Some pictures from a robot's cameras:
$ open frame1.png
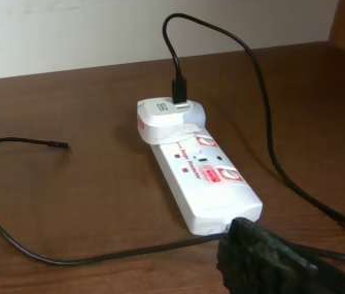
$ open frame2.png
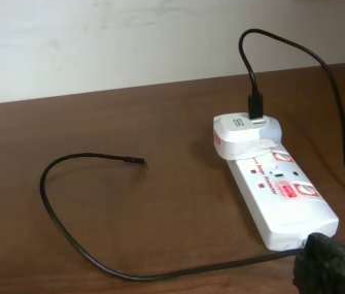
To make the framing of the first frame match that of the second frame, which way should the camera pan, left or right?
left
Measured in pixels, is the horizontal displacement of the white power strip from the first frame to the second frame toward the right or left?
right
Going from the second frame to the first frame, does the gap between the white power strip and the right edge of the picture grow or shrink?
grow
